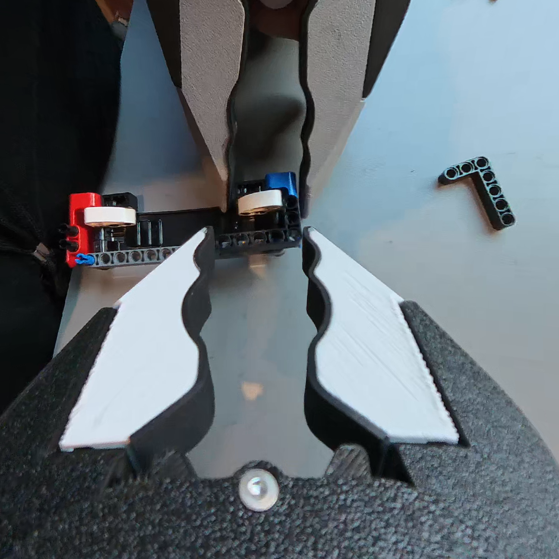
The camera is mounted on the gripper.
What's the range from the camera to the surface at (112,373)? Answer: 0.073 meters, roughly.
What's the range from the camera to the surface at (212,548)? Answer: 0.046 meters, roughly.
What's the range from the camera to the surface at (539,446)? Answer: 0.065 meters, roughly.
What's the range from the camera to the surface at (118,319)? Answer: 0.087 meters, roughly.
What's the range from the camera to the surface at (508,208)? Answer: 0.181 meters, roughly.
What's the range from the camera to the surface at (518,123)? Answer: 0.192 meters, roughly.
